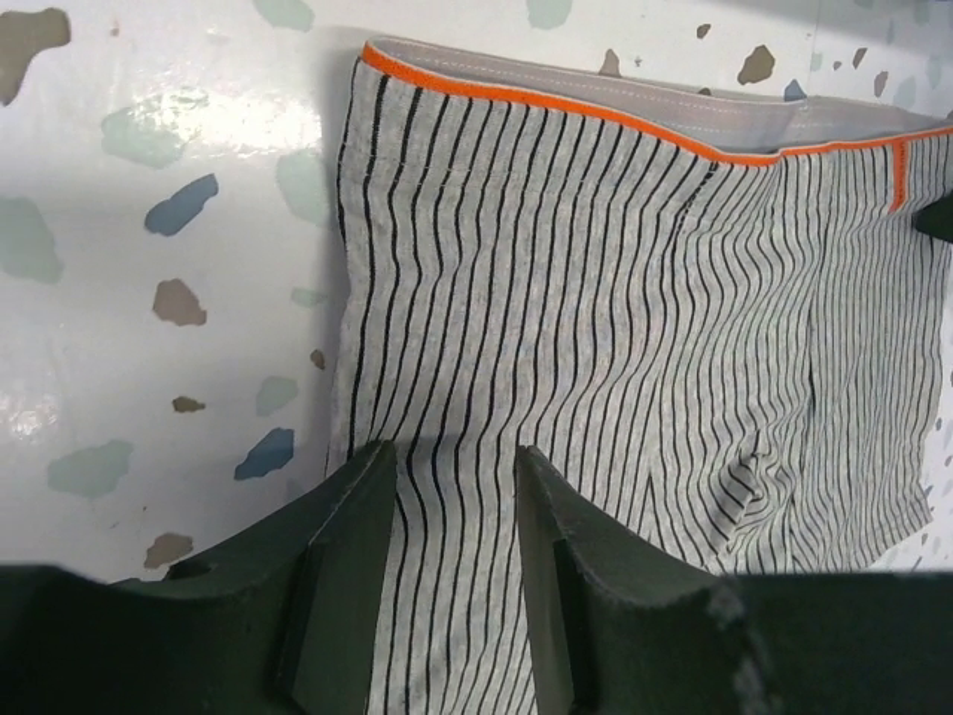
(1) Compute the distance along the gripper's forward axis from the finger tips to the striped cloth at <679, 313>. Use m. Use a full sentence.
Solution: The forward offset of the striped cloth at <679, 313> from the gripper's fingertips along the approach axis is 0.059 m.
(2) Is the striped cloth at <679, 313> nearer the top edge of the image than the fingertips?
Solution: Yes.
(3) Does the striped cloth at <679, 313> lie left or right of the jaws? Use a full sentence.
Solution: With respect to the fingers, the striped cloth at <679, 313> is located on the right.
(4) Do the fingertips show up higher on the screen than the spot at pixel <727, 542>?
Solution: Yes.
